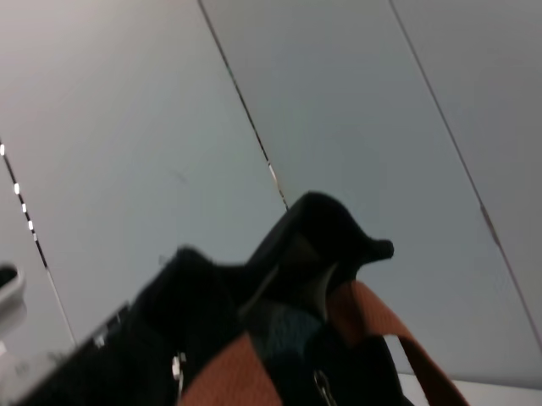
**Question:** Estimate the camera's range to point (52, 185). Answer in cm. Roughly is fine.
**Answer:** Roughly 78 cm.

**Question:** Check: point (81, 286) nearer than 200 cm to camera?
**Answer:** Yes.

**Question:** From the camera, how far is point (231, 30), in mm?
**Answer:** 902 mm or so.

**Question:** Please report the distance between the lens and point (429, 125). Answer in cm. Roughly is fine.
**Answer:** It's roughly 59 cm from the lens.

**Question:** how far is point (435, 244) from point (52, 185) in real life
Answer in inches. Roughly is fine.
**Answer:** Just about 22 in.

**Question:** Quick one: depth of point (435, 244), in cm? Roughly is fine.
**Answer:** Looks like 67 cm.

